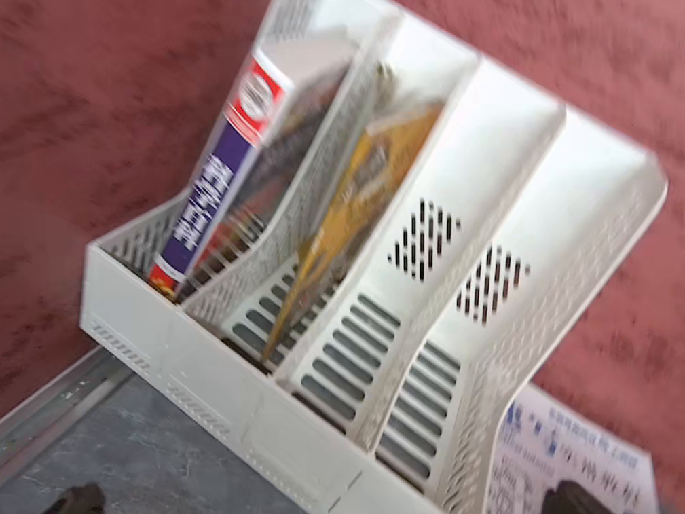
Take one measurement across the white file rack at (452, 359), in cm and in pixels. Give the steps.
Real span ≈ 36.5 cm
Opposite edges: (245, 460), (483, 56)
Span in the image = sqrt((483 - 245)^2 + (460 - 56)^2) = 469 px
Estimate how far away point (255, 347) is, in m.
0.426
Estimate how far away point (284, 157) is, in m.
0.347
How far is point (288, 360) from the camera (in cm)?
38.1
